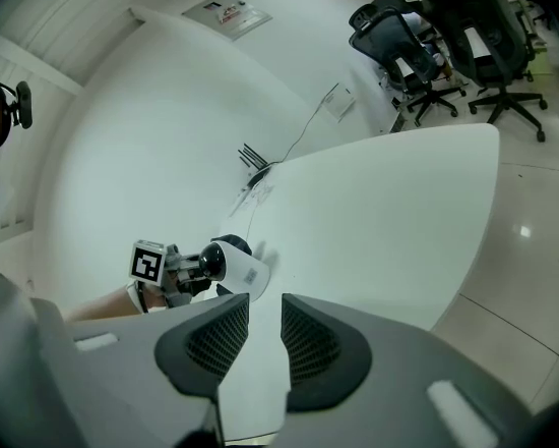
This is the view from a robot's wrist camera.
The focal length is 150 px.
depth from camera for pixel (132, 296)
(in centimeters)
Looks like 21.3 cm.
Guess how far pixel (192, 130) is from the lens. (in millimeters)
899 mm, roughly.
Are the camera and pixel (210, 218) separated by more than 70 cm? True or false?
true
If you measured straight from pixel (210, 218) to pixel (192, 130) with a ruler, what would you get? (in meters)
Approximately 0.669 m.
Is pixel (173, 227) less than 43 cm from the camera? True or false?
false
